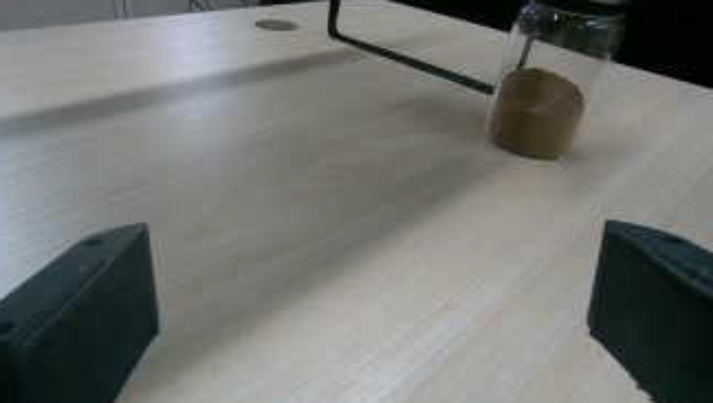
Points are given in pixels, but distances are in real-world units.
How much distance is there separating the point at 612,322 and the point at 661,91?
1.563 feet

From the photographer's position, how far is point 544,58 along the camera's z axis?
27.8cm

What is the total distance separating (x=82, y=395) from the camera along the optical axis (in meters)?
0.060

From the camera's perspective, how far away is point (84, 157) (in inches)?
9.50

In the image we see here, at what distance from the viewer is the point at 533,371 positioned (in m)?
0.164

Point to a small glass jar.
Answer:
(553, 60)

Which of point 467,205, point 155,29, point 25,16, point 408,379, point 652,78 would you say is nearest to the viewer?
point 408,379

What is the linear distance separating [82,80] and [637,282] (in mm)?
362

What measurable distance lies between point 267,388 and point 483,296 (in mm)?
94

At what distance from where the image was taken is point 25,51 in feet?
1.197

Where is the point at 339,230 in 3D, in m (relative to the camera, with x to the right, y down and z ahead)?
(-0.008, 0.013, 0.217)

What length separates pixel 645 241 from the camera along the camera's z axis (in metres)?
0.077

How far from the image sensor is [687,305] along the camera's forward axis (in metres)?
0.068

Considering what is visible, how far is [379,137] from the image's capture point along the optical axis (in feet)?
1.006

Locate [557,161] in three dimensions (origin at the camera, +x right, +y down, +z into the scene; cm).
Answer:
(12.8, -2.5, 30.9)

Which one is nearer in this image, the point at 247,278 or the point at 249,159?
the point at 247,278

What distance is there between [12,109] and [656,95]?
525 mm

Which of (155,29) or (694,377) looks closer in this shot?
(694,377)
